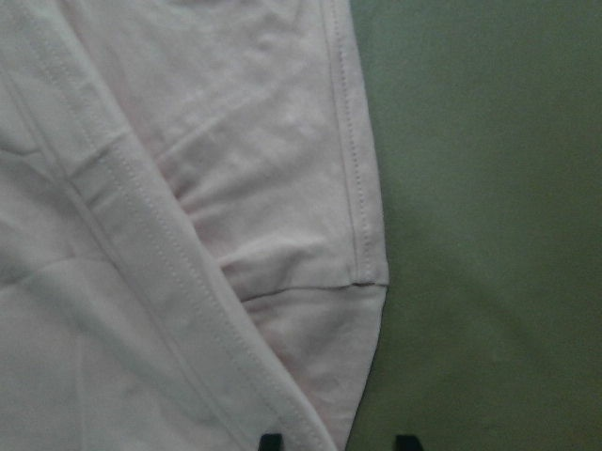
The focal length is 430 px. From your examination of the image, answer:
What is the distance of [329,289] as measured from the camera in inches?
6.06

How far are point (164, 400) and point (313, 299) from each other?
63mm

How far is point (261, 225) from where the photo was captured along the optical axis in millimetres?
155

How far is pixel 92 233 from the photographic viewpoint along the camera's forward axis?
0.154 metres

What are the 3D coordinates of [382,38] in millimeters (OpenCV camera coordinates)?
(29, -68, 160)

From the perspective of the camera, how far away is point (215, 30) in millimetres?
160

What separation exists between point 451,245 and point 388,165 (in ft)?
0.120

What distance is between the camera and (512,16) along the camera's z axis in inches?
6.30

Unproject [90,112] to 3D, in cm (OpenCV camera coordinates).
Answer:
(-7.5, -4.0, 15.4)

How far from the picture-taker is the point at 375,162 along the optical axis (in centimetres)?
15.7

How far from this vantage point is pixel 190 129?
159mm

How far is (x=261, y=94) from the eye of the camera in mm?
159

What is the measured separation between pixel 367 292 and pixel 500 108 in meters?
0.083

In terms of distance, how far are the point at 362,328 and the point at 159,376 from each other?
0.239 feet

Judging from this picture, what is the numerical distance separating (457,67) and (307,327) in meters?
0.109

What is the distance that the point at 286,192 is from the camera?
156 mm

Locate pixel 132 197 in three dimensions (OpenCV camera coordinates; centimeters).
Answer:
(-5.9, -0.9, 15.2)

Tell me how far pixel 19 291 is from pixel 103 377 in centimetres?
4.3
